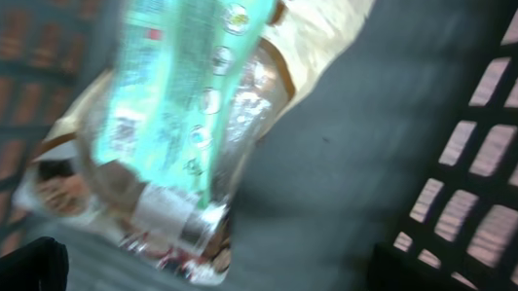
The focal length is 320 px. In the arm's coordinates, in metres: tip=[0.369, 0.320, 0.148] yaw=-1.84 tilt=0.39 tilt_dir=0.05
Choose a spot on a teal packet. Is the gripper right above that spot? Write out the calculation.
Teal packet: pixel (199, 8)
Spot straight below the gripper: (232, 189)
Error right in the image ≈ -0.015 m
Error up in the image ≈ 0.091 m
Image right, in the arm's axes = (cos(yaw), sin(yaw)) = (cos(-1.84), sin(-1.84)) = (-0.266, -0.964)
Image up, in the arm's axes = (-sin(yaw), cos(yaw)) = (0.964, -0.266)
Move = error right × image right + error up × image up = -0.015 × (-0.266, -0.964) + 0.091 × (0.964, -0.266) = (0.092, -0.010) m
Goal = tip + move = (0.369, 0.320) + (0.092, -0.010) = (0.461, 0.310) m
Distance to move = √(0.092² + (-0.010)²) = 0.093 m
Lined up (within 0.02 m)? 0.093 ≥ 0.02, so no
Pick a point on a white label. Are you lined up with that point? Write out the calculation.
White label: pixel (166, 205)
Spot straight below the gripper: (232, 189)
Error right in the image ≈ -0.039 m
Error up in the image ≈ -0.012 m
Image right, in the arm's axes = (cos(yaw), sin(yaw)) = (cos(-1.84), sin(-1.84)) = (-0.266, -0.964)
Image up, in the arm's axes = (-sin(yaw), cos(yaw)) = (0.964, -0.266)
Move = error right × image right + error up × image up = -0.039 × (-0.266, -0.964) + (-0.012) × (0.964, -0.266) = (-0.001, 0.041) m
Goal = tip + move = (0.369, 0.320) + (-0.001, 0.041) = (0.368, 0.361) m
Distance to move = √((-0.001)² + 0.041²) = 0.041 m
Lined up (within 0.02 m)? 0.041 ≥ 0.02, so no
